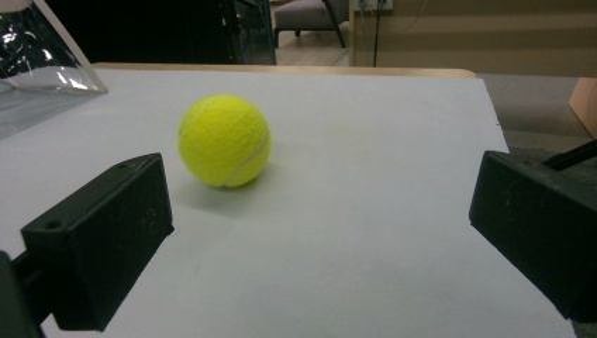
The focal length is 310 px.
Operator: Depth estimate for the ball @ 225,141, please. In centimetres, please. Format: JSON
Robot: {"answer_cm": 19.2}
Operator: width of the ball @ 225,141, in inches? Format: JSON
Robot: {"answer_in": 2.4}
